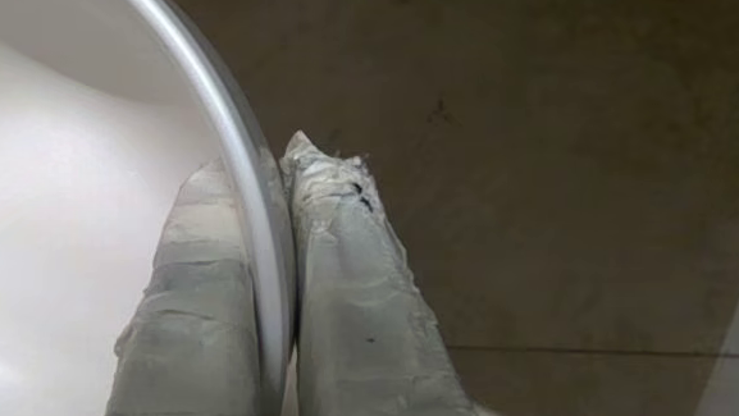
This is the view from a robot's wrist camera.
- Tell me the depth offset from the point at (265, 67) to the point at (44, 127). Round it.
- about -51 centimeters
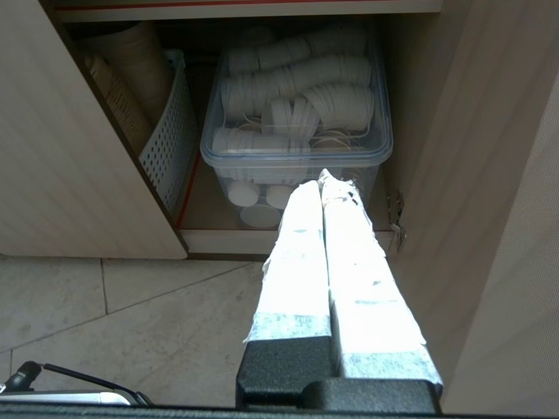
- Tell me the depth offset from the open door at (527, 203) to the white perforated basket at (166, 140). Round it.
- about 44 centimeters
